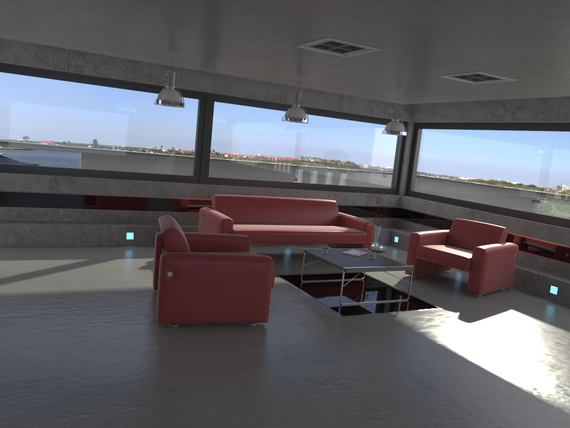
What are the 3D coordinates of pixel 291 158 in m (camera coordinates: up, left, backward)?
(1.01, -0.13, -9.04)

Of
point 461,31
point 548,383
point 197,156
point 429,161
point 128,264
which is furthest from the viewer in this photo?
point 429,161

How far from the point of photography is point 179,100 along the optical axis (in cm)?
613

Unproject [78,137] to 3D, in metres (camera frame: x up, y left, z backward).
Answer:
(1.14, 3.08, -7.37)

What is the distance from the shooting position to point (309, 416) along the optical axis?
3203mm

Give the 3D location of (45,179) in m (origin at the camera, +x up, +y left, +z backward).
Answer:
(0.49, 3.45, -7.13)

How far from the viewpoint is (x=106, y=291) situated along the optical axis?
528 centimetres

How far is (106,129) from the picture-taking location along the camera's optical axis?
753 centimetres

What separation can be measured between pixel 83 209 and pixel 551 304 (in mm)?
6753

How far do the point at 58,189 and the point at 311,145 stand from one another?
14.4 ft

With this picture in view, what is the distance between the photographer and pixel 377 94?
7.54 metres

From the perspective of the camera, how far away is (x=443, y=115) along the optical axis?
9143 mm

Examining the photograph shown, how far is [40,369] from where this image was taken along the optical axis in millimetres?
3463

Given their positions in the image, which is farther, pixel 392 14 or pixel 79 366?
pixel 79 366

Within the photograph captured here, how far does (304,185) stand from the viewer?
920 centimetres

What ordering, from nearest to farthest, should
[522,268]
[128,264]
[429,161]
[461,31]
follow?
[461,31] < [128,264] < [522,268] < [429,161]

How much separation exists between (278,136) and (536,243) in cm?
453

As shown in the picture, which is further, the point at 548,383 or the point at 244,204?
the point at 244,204

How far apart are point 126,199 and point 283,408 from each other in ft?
17.3

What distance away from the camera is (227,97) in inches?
324

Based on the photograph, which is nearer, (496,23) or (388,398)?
(496,23)

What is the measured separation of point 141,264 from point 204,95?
311cm

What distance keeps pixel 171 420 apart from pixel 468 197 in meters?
7.20
